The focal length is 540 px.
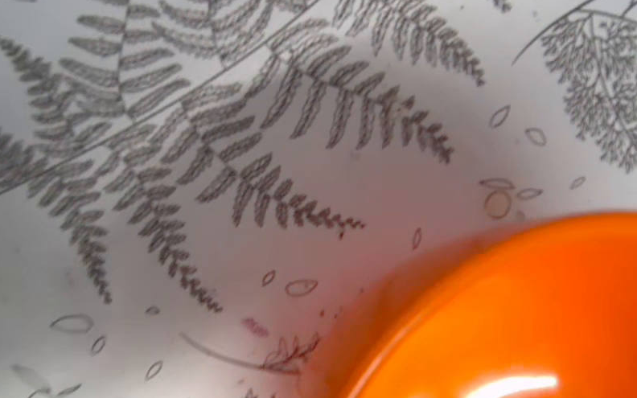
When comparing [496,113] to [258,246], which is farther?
[496,113]

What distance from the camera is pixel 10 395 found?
0.119 meters

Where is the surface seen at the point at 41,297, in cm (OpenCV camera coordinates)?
(-6.8, 2.2, 12.2)

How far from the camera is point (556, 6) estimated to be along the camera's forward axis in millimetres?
168

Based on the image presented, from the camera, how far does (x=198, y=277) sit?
0.135 m

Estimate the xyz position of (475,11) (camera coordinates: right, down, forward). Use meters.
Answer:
(0.038, -0.044, 0.159)

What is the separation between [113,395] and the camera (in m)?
0.129

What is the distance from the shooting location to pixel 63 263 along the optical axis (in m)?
0.123

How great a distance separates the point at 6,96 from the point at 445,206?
0.115 meters

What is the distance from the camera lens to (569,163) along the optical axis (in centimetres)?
17.2

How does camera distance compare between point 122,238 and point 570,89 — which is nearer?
point 122,238

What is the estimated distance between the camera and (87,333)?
12.6 centimetres

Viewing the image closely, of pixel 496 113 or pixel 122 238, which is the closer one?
pixel 122 238

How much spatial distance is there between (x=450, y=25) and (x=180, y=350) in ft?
0.345

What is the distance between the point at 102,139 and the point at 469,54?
0.097 m

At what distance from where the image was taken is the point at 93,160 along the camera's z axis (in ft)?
0.412

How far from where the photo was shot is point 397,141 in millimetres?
153

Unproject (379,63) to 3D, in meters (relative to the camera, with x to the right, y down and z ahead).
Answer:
(0.014, -0.031, 0.150)

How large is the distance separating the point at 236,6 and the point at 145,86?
2.8 cm

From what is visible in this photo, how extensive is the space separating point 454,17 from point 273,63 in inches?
1.94

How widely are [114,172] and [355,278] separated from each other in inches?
2.71
